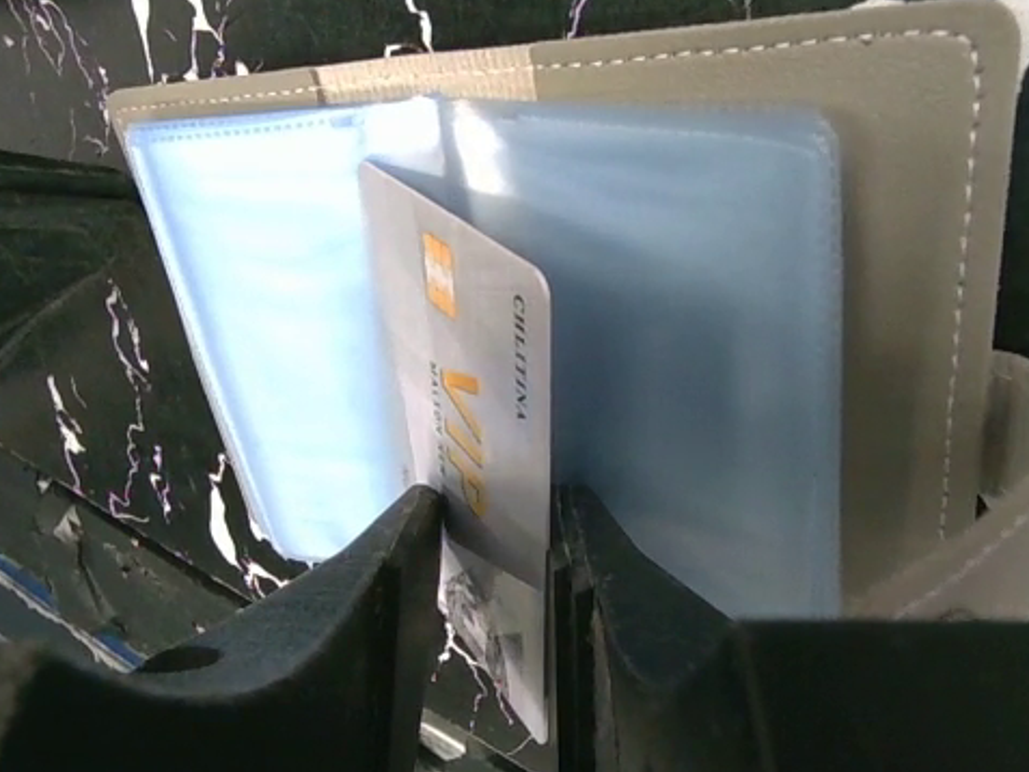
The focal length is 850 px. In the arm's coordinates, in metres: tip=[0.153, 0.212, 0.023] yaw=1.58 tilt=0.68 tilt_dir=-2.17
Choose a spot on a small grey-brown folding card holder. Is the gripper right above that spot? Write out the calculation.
Small grey-brown folding card holder: pixel (956, 425)
Going straight down, the gripper lands at: (492, 498)
Offset right in the image ~ 0.067 m
Offset up in the image ~ 0.034 m
Image right, in the arm's axes = (cos(yaw), sin(yaw)) = (cos(1.58), sin(1.58)) = (-0.009, 1.000)
Image up, in the arm's axes = (-sin(yaw), cos(yaw)) = (-1.000, -0.009)
Move = offset right * image right + offset up * image up = 0.067 * (-0.009, 1.000) + 0.034 * (-1.000, -0.009) = (-0.035, 0.067) m
New position = tip + move = (0.153, 0.212) + (-0.035, 0.067) = (0.118, 0.279) m
Distance to move = sqrt((-0.035)**2 + 0.067**2) = 0.076 m
Lined up (within 0.02 m)? 0.076 >= 0.02, so no
